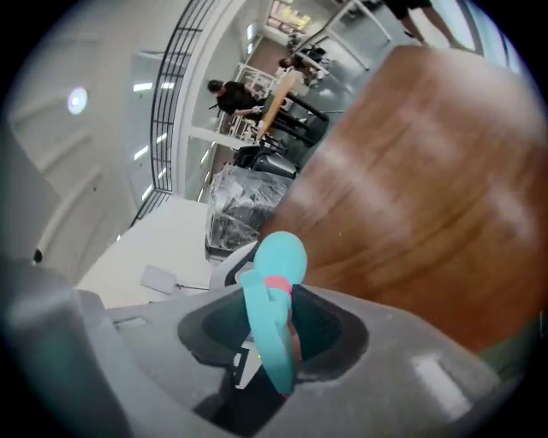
(1) the point at column 258, row 155 or the point at column 287, row 149 nearer to camera
Solution: Looks like the point at column 258, row 155.
(2) depth from camera for the point at column 197, row 241
Give it in centimetres. Round it.
Solution: That's 185 cm.
(3) For the point at column 328, row 127 and the point at column 229, row 283, how much farther from the camera is the first, in centimetres? Round it.
Solution: Roughly 122 cm.
